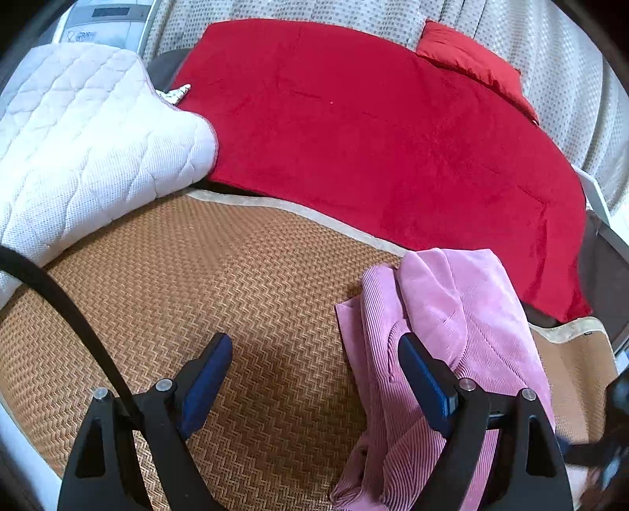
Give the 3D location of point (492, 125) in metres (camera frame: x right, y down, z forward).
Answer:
(0.394, -0.309, 0.357)

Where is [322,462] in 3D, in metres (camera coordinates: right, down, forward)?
(0.007, 0.144, 0.138)

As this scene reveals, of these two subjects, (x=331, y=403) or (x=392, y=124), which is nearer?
(x=331, y=403)

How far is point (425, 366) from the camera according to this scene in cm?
8.3

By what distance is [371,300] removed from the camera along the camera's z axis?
0.22m

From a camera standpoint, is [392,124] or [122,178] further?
[392,124]

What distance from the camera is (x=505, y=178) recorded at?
14.83 inches

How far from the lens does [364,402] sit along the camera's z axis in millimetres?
179

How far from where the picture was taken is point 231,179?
43.0 centimetres

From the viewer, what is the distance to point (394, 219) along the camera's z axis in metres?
0.43

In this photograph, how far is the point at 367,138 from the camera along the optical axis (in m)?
0.40

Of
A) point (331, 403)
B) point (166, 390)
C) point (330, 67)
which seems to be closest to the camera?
point (166, 390)

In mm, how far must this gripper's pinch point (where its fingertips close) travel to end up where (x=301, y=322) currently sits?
104

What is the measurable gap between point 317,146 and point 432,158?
223mm

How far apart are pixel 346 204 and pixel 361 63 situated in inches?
12.77

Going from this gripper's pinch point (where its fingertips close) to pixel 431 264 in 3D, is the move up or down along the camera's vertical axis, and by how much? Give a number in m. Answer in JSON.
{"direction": "up", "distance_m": 0.038}

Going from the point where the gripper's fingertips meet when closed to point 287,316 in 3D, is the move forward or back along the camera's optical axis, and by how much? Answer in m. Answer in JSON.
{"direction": "forward", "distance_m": 0.101}

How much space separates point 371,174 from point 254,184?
0.716 ft

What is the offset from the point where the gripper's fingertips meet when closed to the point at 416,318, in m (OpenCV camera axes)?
(0.090, 0.009, 0.064)

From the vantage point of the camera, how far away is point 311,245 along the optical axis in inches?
13.08

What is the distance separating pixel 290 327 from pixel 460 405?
178 mm

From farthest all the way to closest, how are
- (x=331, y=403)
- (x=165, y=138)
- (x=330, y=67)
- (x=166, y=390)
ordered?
(x=330, y=67) > (x=165, y=138) > (x=331, y=403) > (x=166, y=390)

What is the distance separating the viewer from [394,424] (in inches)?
5.18

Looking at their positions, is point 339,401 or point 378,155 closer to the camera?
point 339,401

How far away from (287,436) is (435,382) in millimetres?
130

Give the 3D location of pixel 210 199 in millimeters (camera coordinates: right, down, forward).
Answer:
(-181, -120, 394)

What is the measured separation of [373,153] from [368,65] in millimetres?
219
